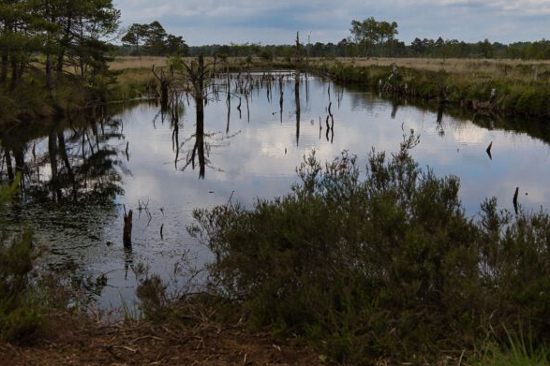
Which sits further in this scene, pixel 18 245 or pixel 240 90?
pixel 240 90

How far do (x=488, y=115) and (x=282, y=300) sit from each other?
30804mm

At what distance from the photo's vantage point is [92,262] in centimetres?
1016

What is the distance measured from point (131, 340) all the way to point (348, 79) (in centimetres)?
6307

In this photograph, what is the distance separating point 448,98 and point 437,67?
18818mm

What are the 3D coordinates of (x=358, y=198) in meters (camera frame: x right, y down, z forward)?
(0.92, 0.18, 6.82)

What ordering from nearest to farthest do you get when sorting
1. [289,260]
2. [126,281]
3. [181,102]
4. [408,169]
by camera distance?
[289,260] < [408,169] < [126,281] < [181,102]

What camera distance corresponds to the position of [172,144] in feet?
82.7

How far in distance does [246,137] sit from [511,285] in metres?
22.6

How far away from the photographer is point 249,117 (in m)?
35.6

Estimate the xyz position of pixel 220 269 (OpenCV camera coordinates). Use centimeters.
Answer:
(-54, 85, 610)

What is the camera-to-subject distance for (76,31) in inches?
1414

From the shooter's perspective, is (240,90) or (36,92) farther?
(240,90)

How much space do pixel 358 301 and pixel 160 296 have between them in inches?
80.6

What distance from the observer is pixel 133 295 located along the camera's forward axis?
8.75 m

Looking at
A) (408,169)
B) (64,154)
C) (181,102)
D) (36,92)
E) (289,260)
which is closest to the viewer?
(289,260)

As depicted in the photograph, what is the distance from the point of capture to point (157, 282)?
6150 mm

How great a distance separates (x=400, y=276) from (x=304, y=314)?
0.87 metres

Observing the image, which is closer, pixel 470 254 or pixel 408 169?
pixel 470 254

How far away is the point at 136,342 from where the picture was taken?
518cm

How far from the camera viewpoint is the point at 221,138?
88.9ft

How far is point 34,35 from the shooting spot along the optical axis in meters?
29.8

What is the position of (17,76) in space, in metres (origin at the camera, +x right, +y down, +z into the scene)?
(-13.79, -5.72, 32.81)
